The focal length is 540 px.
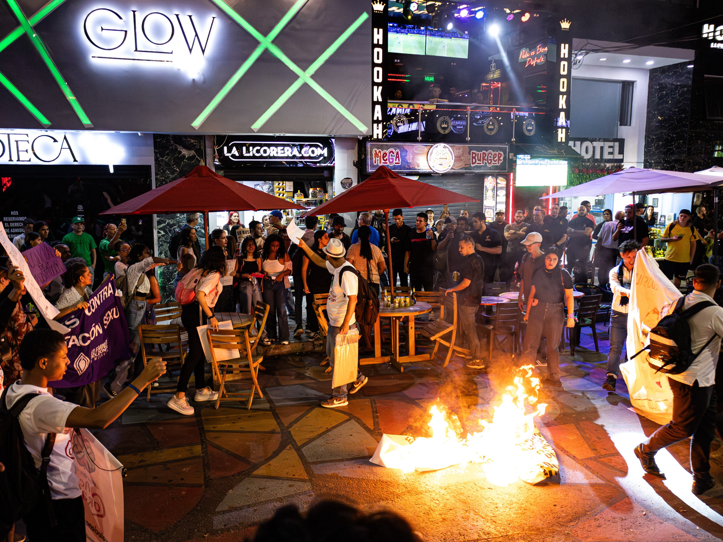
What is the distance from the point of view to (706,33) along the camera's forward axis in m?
20.4

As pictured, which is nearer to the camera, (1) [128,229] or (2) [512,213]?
(1) [128,229]

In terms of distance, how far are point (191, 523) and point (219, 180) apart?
4.46 m

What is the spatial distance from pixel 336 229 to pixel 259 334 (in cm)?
375

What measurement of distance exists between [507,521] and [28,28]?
13.2 meters

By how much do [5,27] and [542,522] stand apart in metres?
13.5

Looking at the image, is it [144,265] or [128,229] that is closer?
[144,265]

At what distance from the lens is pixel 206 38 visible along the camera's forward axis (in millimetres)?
12865

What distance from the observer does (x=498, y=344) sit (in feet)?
30.4

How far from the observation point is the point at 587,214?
569 inches

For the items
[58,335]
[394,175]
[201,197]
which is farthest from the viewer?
[394,175]

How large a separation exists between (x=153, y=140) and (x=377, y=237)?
6262 millimetres

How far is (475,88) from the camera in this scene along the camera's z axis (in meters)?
20.2

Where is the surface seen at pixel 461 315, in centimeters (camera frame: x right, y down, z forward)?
(161, 72, 865)

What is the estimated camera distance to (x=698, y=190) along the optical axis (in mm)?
10543

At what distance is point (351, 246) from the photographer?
33.7 feet

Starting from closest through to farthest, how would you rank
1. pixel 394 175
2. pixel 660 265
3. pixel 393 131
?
1. pixel 394 175
2. pixel 660 265
3. pixel 393 131

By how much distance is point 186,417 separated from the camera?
676cm

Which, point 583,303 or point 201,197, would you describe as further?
point 583,303

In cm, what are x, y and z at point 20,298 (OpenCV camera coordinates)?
(-267, 22, 414)

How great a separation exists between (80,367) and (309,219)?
676cm

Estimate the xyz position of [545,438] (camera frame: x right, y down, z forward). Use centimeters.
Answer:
(210, 191, 611)

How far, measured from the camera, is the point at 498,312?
8.48m
